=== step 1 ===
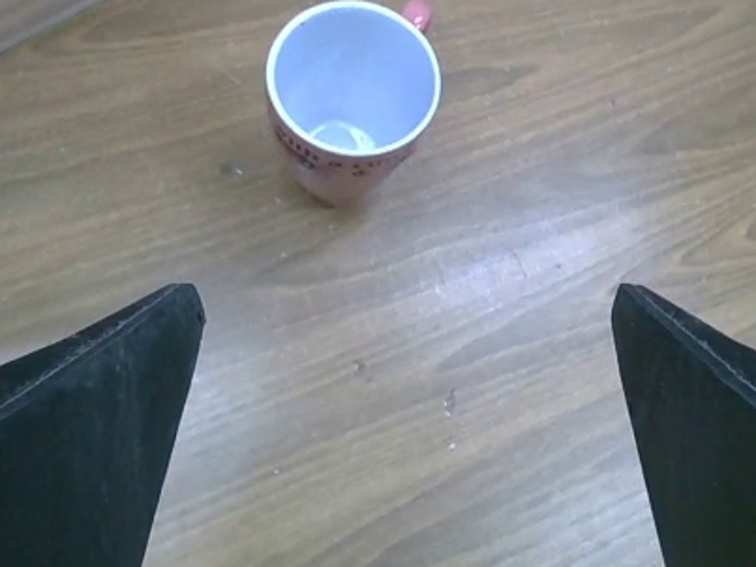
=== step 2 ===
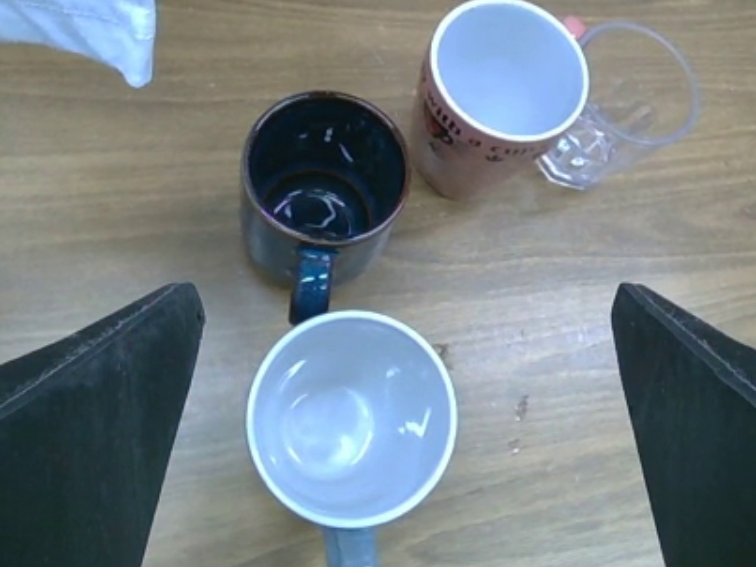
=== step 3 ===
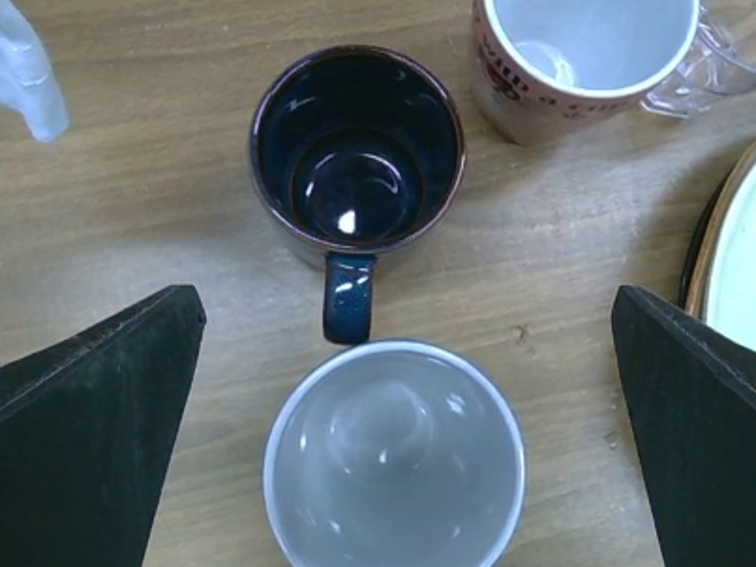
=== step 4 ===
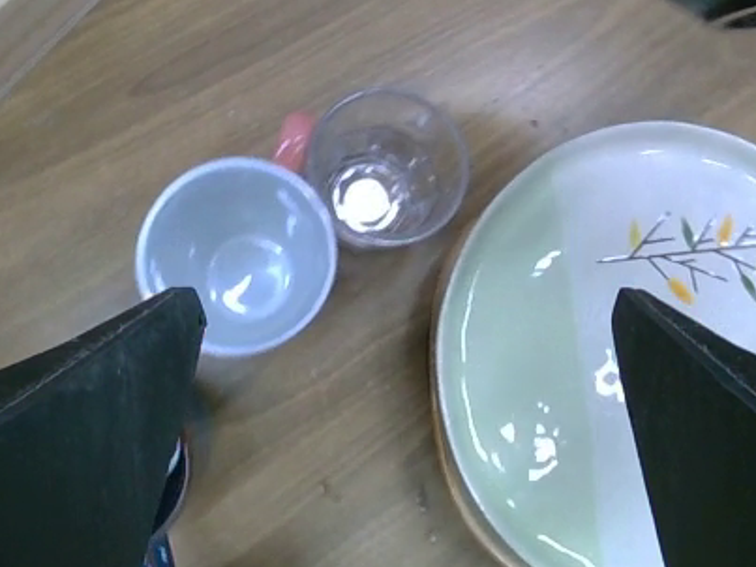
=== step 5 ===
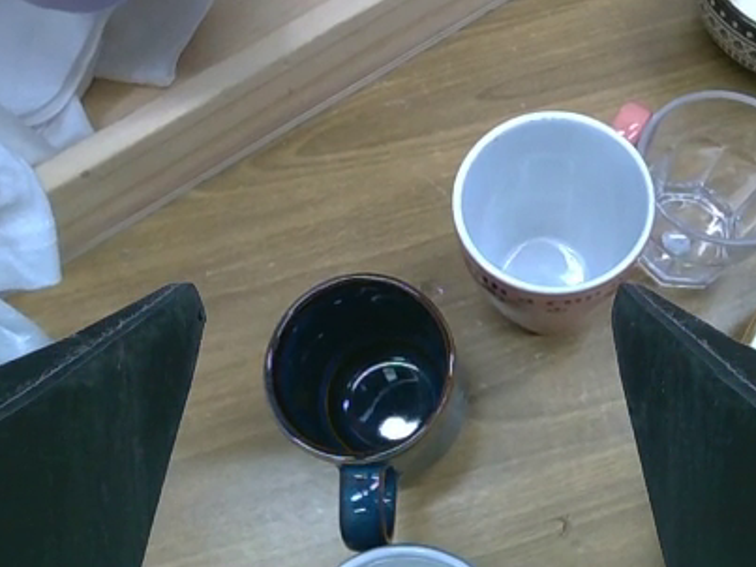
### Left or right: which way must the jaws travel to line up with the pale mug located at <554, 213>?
Right.

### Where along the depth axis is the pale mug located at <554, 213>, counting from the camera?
Approx. 12 inches.

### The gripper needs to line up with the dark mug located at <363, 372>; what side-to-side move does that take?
Left 1 inch.

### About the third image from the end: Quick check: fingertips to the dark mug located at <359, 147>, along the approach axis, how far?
Approx. 5 inches.

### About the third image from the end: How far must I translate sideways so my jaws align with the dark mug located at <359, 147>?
Left 1 inch.

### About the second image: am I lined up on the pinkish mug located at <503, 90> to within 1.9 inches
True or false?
False.

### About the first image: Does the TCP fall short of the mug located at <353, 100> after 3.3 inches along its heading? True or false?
True.

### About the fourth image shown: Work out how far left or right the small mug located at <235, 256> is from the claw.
Left 3 inches.

